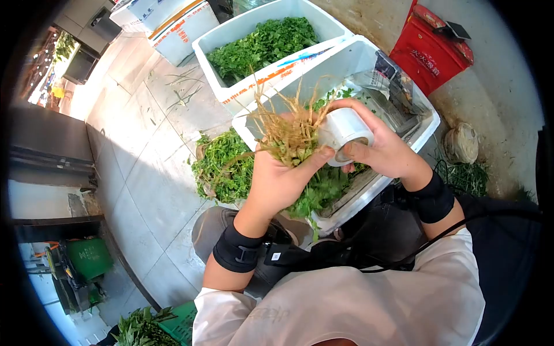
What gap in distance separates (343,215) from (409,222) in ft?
0.636

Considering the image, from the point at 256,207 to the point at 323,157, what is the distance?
104 millimetres

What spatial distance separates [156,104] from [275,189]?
1124 mm

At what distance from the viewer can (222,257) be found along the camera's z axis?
0.817 ft

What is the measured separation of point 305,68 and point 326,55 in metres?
0.085

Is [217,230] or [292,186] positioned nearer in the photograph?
[292,186]

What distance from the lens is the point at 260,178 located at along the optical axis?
209mm

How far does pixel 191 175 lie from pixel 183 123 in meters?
0.291

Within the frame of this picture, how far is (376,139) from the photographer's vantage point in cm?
19.7

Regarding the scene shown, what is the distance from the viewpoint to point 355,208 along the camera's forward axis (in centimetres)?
44.5

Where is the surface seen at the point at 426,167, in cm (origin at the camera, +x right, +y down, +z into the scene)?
(21.0, -0.6, 19.0)

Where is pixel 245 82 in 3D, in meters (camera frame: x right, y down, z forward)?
(-0.112, -0.290, 0.525)

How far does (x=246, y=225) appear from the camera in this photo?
0.750 ft

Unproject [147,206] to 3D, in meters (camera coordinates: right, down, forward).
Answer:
(-0.787, 0.209, 0.826)

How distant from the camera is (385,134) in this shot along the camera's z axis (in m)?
0.190

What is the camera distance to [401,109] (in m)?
0.562

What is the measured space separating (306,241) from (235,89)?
65.6 cm

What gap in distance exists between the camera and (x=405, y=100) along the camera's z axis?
498mm

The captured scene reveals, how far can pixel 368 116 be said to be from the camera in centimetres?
19.5
